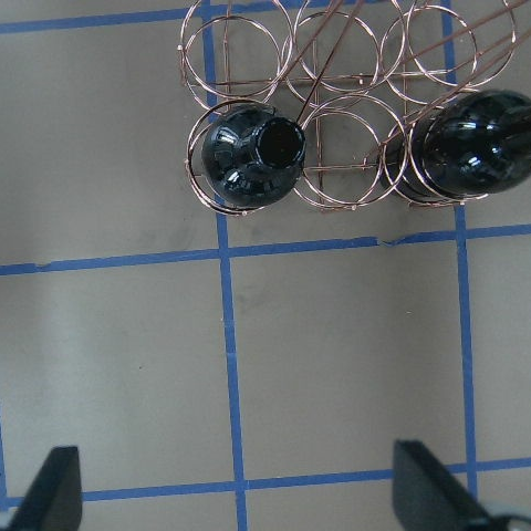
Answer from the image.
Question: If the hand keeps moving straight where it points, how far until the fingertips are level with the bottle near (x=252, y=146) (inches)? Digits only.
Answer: 4.6

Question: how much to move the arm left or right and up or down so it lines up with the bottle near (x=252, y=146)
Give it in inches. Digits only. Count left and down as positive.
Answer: [-0.7, -4.2]

